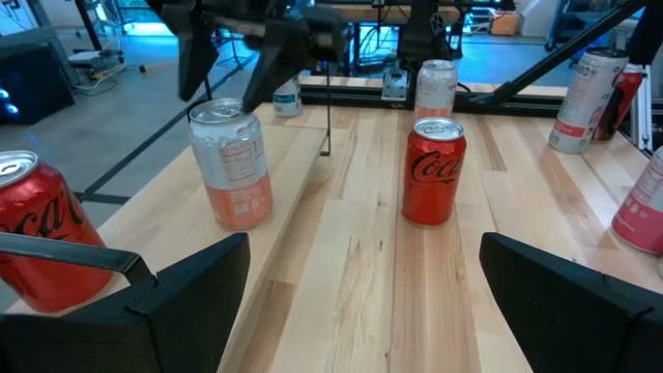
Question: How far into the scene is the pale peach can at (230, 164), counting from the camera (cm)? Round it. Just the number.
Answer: 31

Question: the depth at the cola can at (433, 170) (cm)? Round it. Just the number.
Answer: 36

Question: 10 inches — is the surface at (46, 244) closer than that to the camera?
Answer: Yes.

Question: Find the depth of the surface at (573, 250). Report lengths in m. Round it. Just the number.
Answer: 0.38

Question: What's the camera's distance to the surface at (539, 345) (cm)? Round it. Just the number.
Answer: 8

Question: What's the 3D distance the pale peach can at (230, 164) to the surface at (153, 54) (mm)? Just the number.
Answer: 4541

